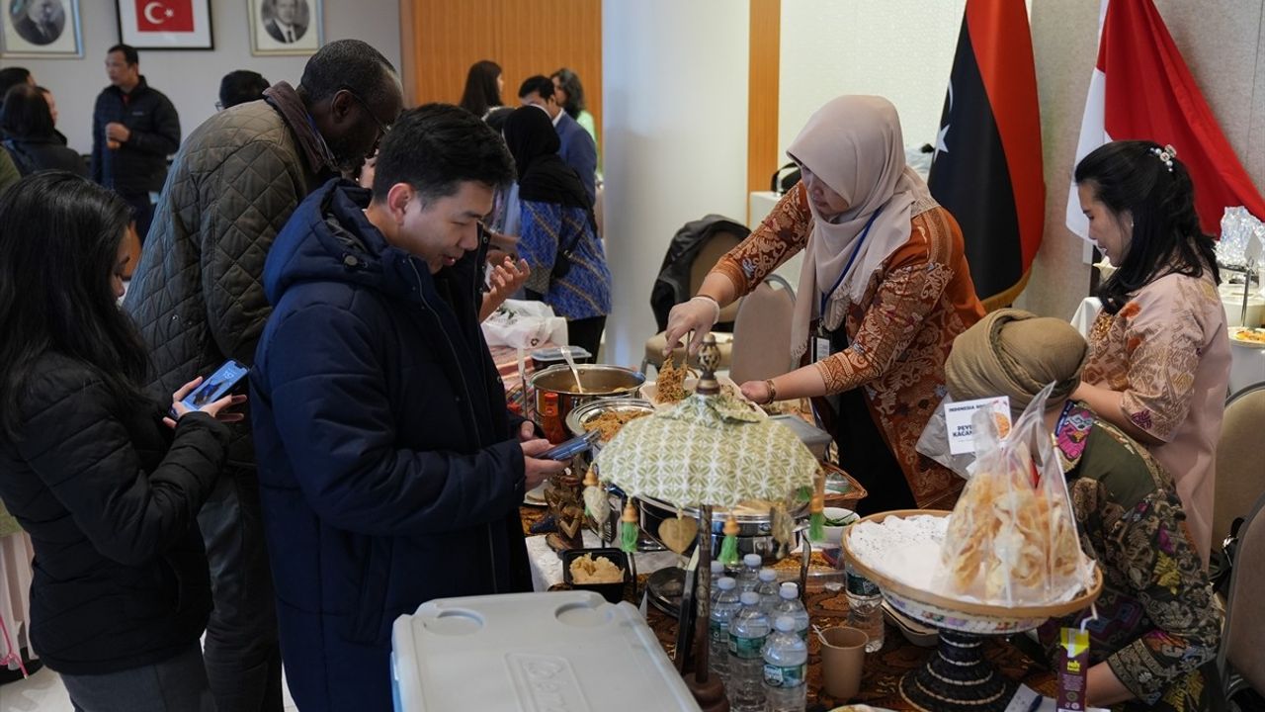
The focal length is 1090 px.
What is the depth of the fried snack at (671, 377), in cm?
238.5
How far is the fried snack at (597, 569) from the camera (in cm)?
180.2
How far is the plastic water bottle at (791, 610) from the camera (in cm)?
143.7
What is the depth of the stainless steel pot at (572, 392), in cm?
238.7
